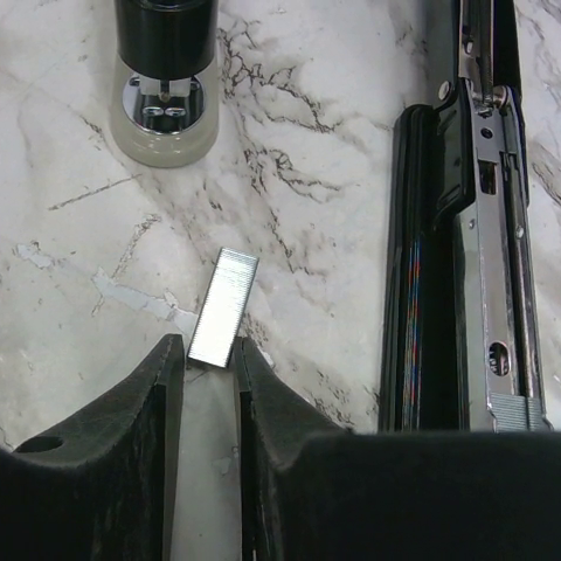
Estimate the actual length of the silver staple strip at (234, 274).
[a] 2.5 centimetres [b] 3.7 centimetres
[b]
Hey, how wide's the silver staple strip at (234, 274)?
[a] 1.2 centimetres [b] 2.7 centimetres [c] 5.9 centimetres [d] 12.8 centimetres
[a]
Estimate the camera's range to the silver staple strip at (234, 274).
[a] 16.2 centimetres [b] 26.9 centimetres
[a]
